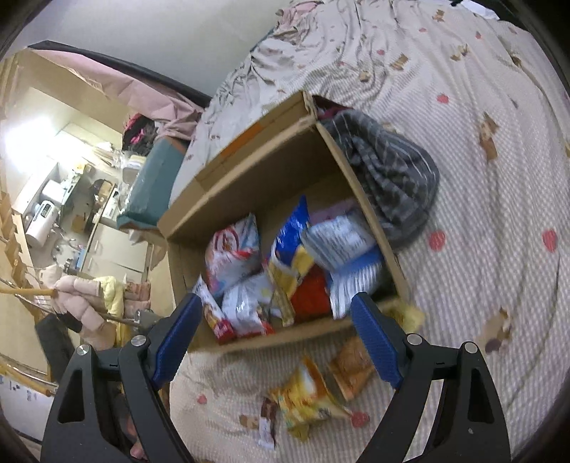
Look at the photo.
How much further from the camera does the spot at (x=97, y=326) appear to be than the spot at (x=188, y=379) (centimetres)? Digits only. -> 60.3
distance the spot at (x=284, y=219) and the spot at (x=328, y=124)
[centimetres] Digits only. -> 15.8
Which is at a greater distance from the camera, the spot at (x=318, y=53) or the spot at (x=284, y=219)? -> spot at (x=318, y=53)
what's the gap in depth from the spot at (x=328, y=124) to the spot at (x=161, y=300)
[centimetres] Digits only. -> 151.5
